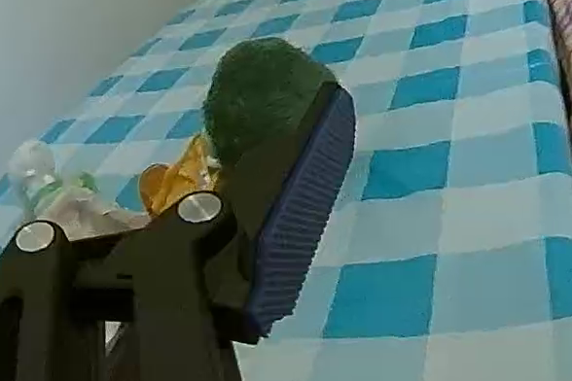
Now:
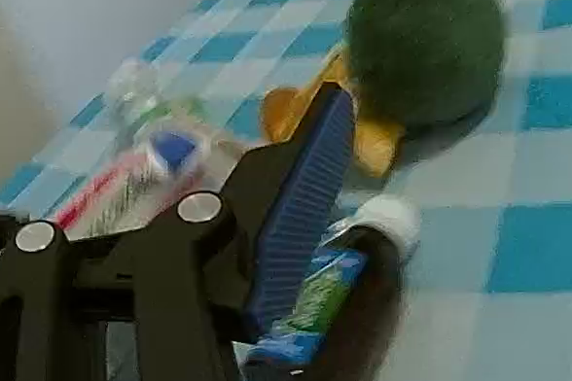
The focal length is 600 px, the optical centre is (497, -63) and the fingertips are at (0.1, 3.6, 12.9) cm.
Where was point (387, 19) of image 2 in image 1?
[233, 105]
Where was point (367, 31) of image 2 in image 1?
[217, 115]
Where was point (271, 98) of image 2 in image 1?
[148, 175]
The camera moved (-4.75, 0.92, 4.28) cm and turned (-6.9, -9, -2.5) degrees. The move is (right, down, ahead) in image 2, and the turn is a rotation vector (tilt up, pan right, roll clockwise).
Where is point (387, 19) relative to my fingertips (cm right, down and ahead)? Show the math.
Match in image 1: (233, 105)
Lens distortion: too large to triangulate
Depth ≈ 29.9 cm
Right of the camera ≈ -5.6 cm
Down from the camera ≈ 4.2 cm
From the fingertips = (right, down, depth) - fingertips = (-5.6, 4.2, 29.9) - (0.1, 3.6, 12.9) = (-5.7, 0.6, 17.0) cm
Would closing now pinch that exact spot? no
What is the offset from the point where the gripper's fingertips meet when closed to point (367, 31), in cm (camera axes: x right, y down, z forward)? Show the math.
Match in image 1: (217, 115)
Lens distortion: too large to triangulate
Depth ≈ 30.4 cm
Right of the camera ≈ -6.8 cm
Down from the camera ≈ 4.9 cm
From the fingertips = (right, down, depth) - fingertips = (-6.8, 4.9, 30.4) - (0.1, 3.6, 12.9) = (-6.9, 1.3, 17.5) cm
Would closing now pinch that exact spot? no
